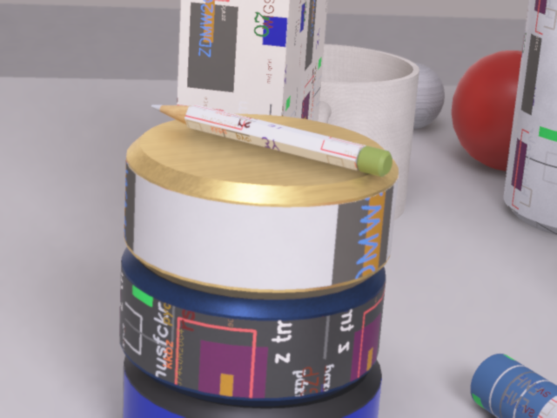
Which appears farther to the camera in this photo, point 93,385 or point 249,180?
point 93,385

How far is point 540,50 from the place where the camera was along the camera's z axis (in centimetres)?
62.7

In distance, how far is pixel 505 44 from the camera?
15.620ft

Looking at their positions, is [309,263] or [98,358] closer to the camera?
[309,263]

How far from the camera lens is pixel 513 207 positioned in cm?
66.0

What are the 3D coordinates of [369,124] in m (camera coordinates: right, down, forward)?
(0.045, -0.041, 0.618)

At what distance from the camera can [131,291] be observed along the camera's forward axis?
386mm

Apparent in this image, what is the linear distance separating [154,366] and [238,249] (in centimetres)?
5.1

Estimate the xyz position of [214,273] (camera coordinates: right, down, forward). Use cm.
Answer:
(-1.8, 1.8, 36.2)

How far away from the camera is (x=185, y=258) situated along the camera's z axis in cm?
36.5

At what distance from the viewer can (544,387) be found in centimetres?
43.5

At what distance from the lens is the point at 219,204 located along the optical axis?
35.5cm

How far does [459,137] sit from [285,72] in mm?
296

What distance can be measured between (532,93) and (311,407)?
0.305m

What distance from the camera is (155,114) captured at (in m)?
0.815

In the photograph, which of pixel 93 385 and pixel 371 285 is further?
pixel 93 385

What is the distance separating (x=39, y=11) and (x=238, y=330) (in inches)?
179.82
